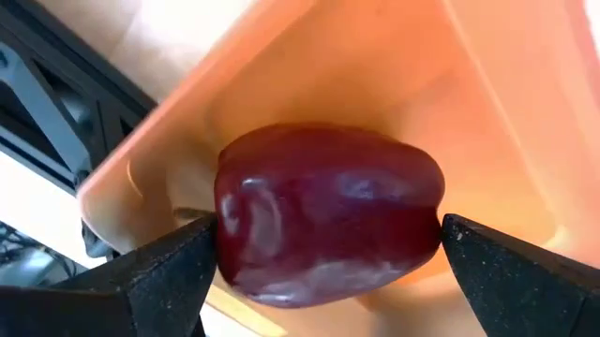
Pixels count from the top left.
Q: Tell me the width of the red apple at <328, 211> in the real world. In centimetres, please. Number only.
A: 7.4
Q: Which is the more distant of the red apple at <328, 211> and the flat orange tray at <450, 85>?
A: flat orange tray
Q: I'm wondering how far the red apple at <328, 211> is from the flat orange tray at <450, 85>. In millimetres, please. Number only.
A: 81
